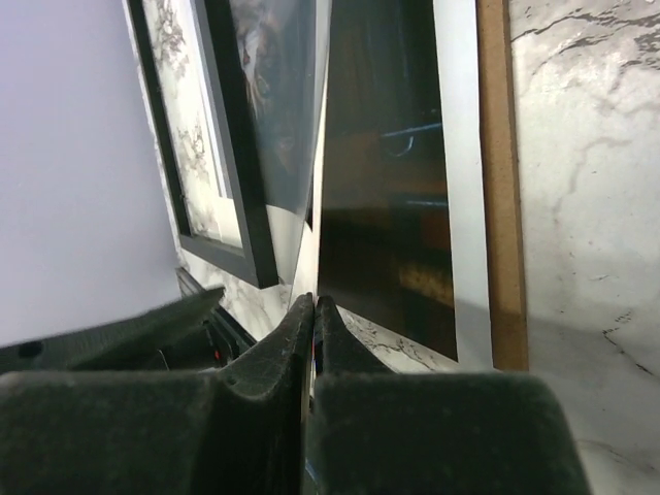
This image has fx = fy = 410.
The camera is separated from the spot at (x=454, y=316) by 0.141 meters.
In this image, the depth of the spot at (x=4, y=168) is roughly 0.644 meters.
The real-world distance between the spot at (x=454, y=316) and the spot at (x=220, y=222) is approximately 0.315 meters.
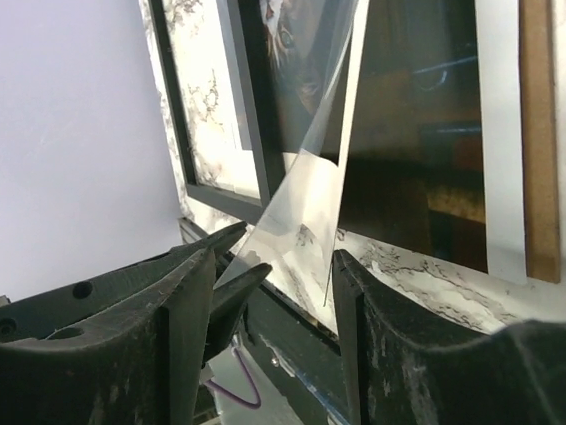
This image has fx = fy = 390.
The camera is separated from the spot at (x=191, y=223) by 0.740 meters.
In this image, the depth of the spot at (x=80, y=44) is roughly 0.707 meters.
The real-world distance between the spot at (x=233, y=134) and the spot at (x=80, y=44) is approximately 0.498 meters.
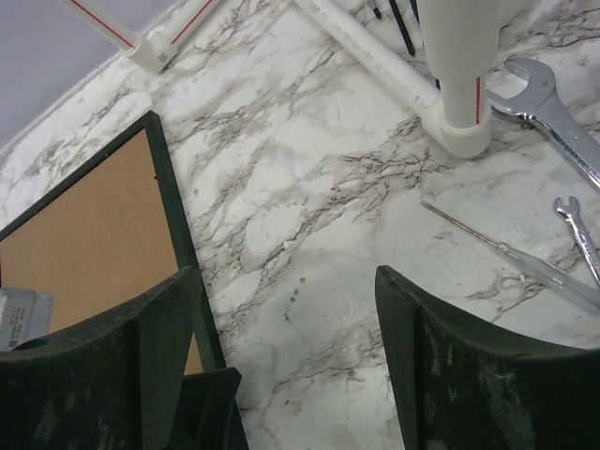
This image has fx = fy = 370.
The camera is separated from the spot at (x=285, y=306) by 0.327 meters.
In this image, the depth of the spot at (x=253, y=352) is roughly 0.330 meters.
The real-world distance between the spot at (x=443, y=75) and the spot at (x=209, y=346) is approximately 0.287 meters.
